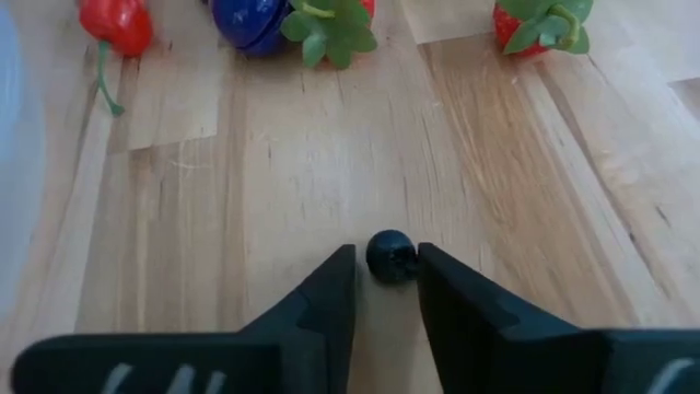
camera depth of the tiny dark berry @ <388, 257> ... 10.4 cm.
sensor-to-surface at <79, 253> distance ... 11.9 cm.
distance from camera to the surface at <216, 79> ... 15.2 cm.
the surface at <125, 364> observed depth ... 3.6 cm.
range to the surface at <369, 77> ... 14.7 cm.
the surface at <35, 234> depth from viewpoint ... 12.3 cm.
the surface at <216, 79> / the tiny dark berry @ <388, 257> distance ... 10.8 cm.
